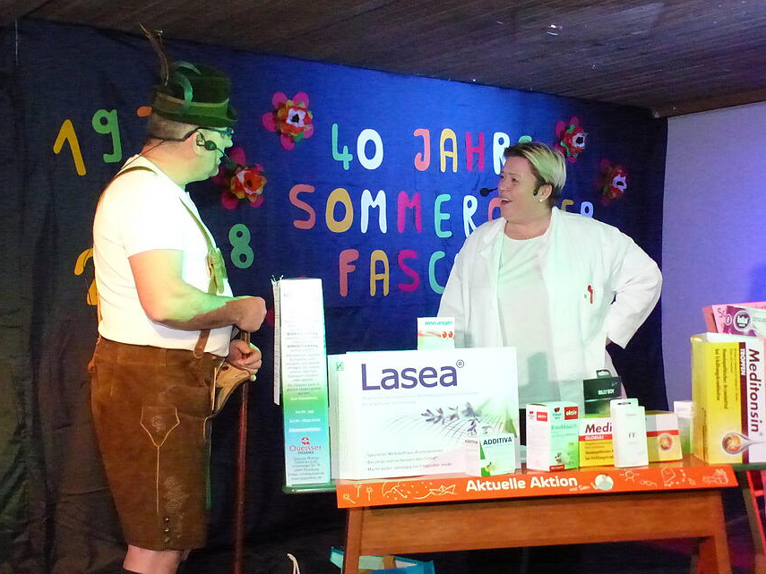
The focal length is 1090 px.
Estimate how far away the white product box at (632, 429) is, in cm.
281.7
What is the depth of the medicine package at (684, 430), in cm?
292.4
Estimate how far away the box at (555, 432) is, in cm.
283.8
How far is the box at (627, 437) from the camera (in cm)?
281.7
